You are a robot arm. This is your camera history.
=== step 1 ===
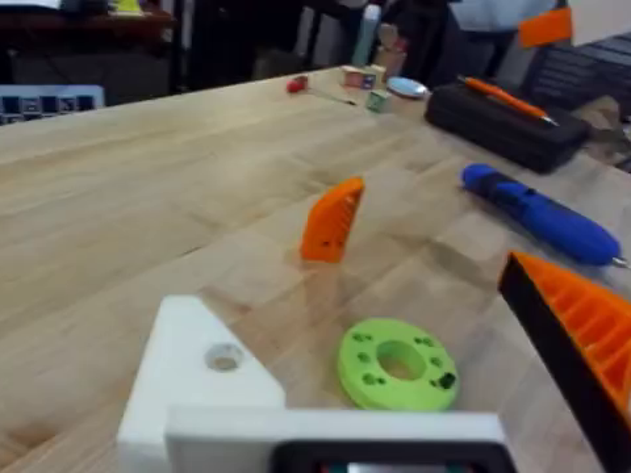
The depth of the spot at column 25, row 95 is one hundred thirty-seven centimetres.
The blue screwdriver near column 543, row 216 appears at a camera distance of fifty-nine centimetres.
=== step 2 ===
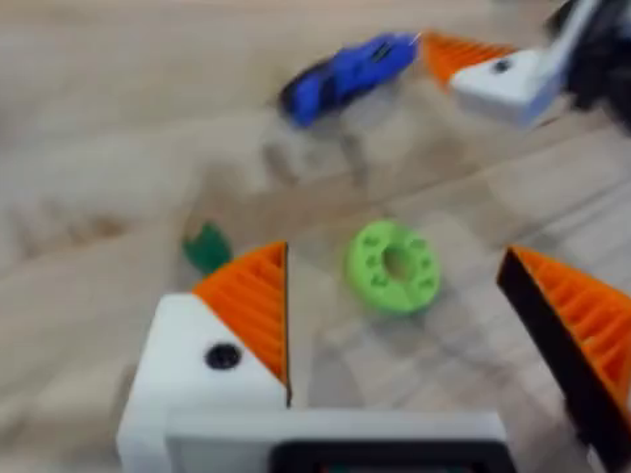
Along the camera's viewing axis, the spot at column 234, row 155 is forty-five centimetres out.
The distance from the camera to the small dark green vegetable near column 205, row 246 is thirty-seven centimetres.
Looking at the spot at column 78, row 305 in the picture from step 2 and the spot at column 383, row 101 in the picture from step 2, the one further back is the spot at column 383, row 101 in the picture from step 2.
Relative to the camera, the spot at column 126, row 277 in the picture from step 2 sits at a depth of thirty-six centimetres.
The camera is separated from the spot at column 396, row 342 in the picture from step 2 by forty-three centimetres.
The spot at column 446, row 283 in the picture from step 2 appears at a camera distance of forty-nine centimetres.
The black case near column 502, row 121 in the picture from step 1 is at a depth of seventy-eight centimetres.
